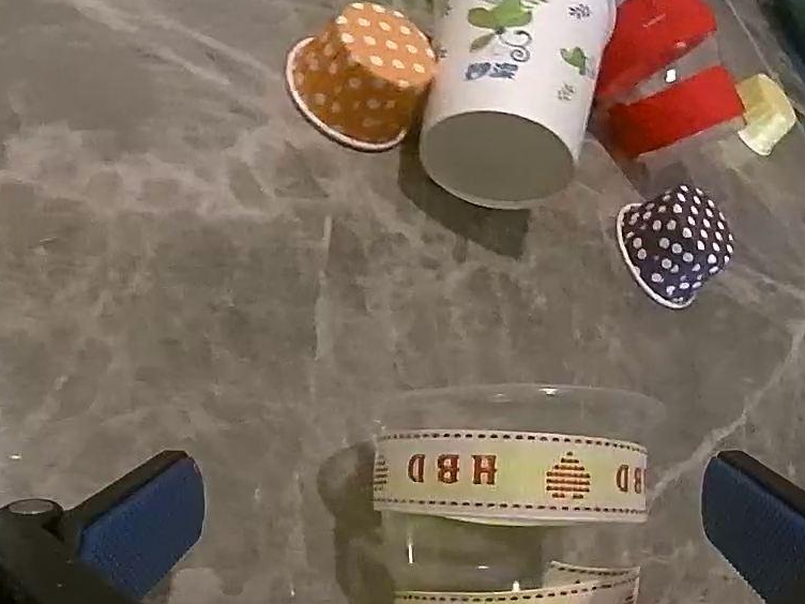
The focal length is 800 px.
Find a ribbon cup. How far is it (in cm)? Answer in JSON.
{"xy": [471, 477], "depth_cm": 15.3}
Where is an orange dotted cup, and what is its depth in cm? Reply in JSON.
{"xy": [358, 79], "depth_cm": 23.9}
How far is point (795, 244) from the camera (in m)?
0.426
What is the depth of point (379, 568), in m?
0.193
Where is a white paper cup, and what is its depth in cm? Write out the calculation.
Position in the image: (525, 12)
Edges: (438, 66), (594, 80)
Apparent size = √((594 - 438)² + (80 - 66)²) = 157 px
Real size ≈ 5.1 cm
Depth = focal length × real size / apparent size = 800 × 5.1 / 157 = 26.0 cm
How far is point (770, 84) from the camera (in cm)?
44.6
